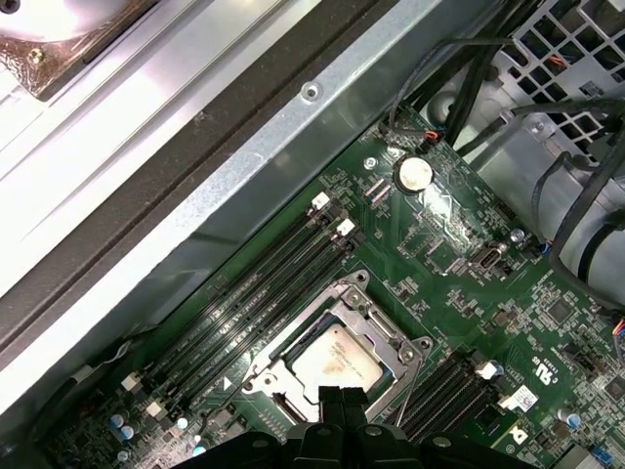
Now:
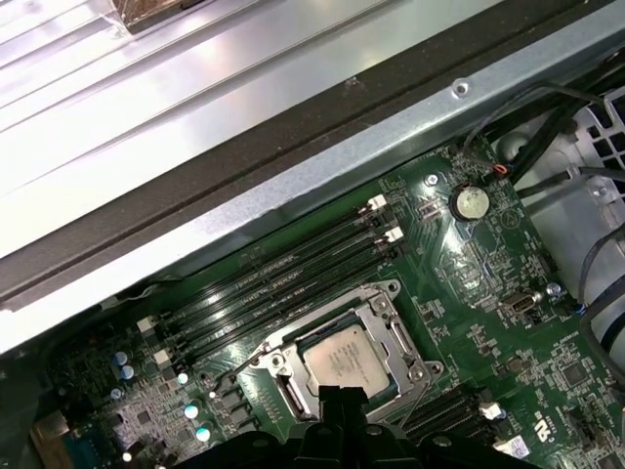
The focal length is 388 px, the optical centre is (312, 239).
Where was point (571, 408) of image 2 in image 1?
[566, 345]
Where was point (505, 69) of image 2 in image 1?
[349, 61]
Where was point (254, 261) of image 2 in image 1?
[220, 290]
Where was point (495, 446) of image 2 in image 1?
[500, 403]
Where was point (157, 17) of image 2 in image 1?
[63, 78]
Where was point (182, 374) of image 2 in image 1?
[180, 419]
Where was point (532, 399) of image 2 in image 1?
[526, 346]
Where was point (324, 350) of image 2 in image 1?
[311, 357]
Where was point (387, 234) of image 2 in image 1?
[338, 228]
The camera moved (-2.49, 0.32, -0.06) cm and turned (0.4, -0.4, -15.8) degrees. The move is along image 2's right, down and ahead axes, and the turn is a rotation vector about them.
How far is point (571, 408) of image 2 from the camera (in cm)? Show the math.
Same point in image 1: (566, 345)
Lens distortion: small
Corrected for the turn = (566, 345) rotated by (-0.4, 0.4, 15.8) degrees = (531, 414)
Parallax in x = 531 - 571 = -40 px
Pixels from centre = 531 - 312 = 219 px
Depth = (focal length · move right - pixels from centre · move ahead) / parallax = (388 · (-2.49) - 219 · (-0.06)) / (-40) = (-966.12 - (-13.14)) / (-40) = -952.98 / (-40) = 23.8 cm
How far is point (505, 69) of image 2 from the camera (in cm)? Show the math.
Same point in image 1: (349, 61)
Lens distortion: small
Corrected for the turn = (349, 61) rotated by (-0.4, 0.4, 15.8) degrees = (398, 81)
Parallax in x = 398 - 505 = -107 px
Pixels from centre = 398 - 312 = 86 px
Depth = (focal length · move right - pixels from centre · move ahead) / parallax = (388 · (-2.49) - 86 · (-0.06)) / (-107) = (-966.12 - (-5.16)) / (-107) = -960.96 / (-107) = 9.0 cm
